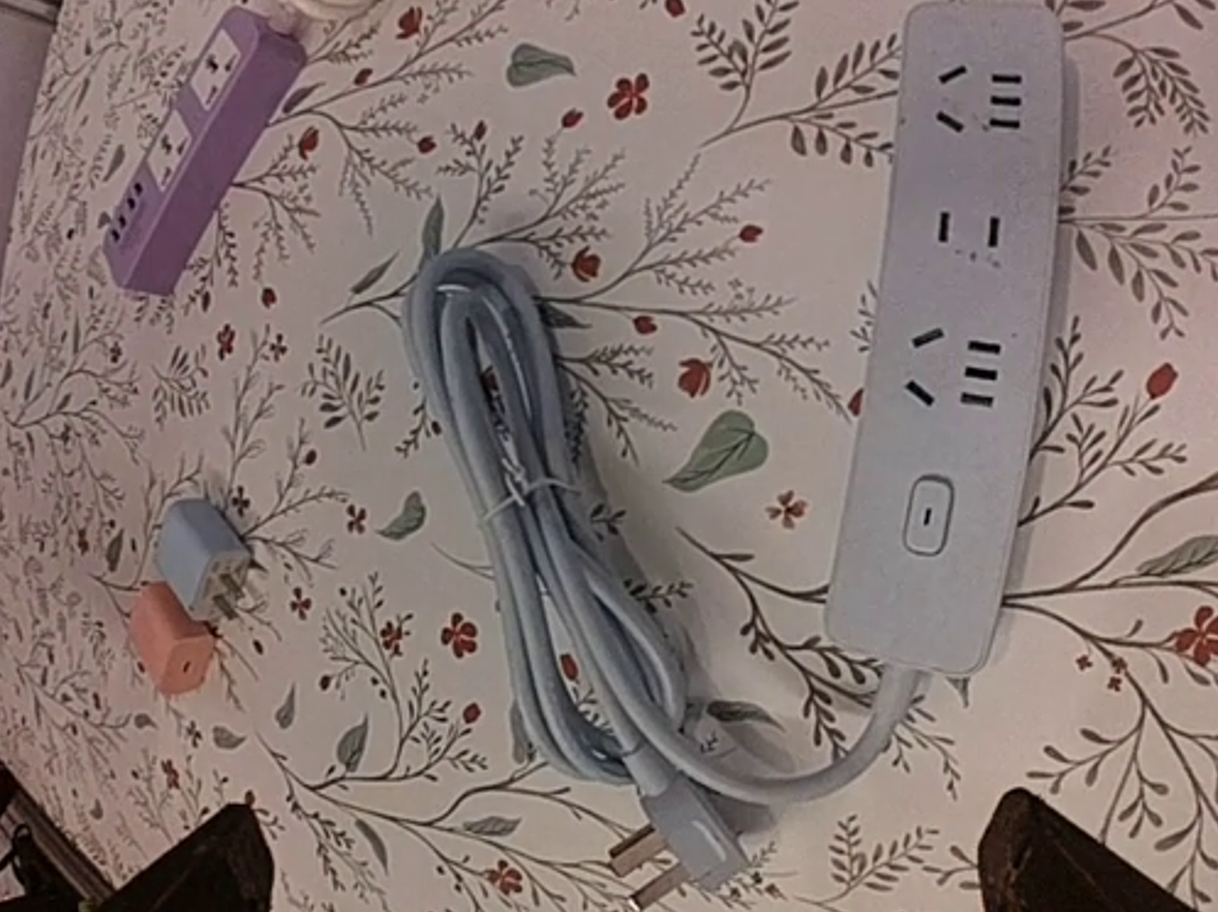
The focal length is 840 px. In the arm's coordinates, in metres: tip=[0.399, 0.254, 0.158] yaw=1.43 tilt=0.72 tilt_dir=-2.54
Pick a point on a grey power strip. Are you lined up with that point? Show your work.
Grey power strip: at (969, 266)
Where the gripper would land, going straight down: (870, 665)
Offset right in the image ≈ 0.030 m
Offset up in the image ≈ 0.097 m
Image right, in the arm's axes = (cos(yaw), sin(yaw)) = (cos(1.43), sin(1.43)) = (0.140, 0.990)
Image up, in the arm's axes = (-sin(yaw), cos(yaw)) = (-0.990, 0.140)
Move = offset right × image right + offset up × image up = 0.030 × (0.140, 0.990) + 0.097 × (-0.990, 0.140) = (-0.092, 0.043) m
Target = tip + move = (0.399, 0.254) + (-0.092, 0.043) = (0.307, 0.297) m
Length of the move = √((-0.092)² + 0.043²) = 0.102 m
Lined up (within 0.02 m)? 0.102 ≥ 0.02, so no
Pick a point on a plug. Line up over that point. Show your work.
Plug: at (202, 555)
Where the gripper would land, going straight down: (870, 665)
Offset right in the image ≈ -0.287 m
Offset up in the image ≈ 0.019 m
Image right, in the arm's axes = (cos(yaw), sin(yaw)) = (cos(1.43), sin(1.43)) = (0.140, 0.990)
Image up, in the arm's axes = (-sin(yaw), cos(yaw)) = (-0.990, 0.140)
Move = offset right × image right + offset up × image up = -0.287 × (0.140, 0.990) + 0.019 × (-0.990, 0.140) = (-0.059, -0.281) m
Target = tip + move = (0.399, 0.254) + (-0.059, -0.281) = (0.340, -0.027) m
Length of the move = √((-0.059)² + (-0.281)²) = 0.287 m
Lined up to begin with (within 0.02 m)? 0.287 ≥ 0.02, so no
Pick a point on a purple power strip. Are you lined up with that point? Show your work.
Purple power strip: at (251, 64)
Where the gripper would land, going straight down: (870, 665)
Offset right in the image ≈ -0.264 m
Offset up in the image ≈ 0.245 m
Image right, in the arm's axes = (cos(yaw), sin(yaw)) = (cos(1.43), sin(1.43)) = (0.140, 0.990)
Image up, in the arm's axes = (-sin(yaw), cos(yaw)) = (-0.990, 0.140)
Move = offset right × image right + offset up × image up = -0.264 × (0.140, 0.990) + 0.245 × (-0.990, 0.140) = (-0.280, -0.227) m
Target = tip + move = (0.399, 0.254) + (-0.280, -0.227) = (0.119, 0.027) m
Length of the move = √((-0.280)² + (-0.227)²) = 0.360 m
Lined up (within 0.02 m)? 0.360 ≥ 0.02, so no
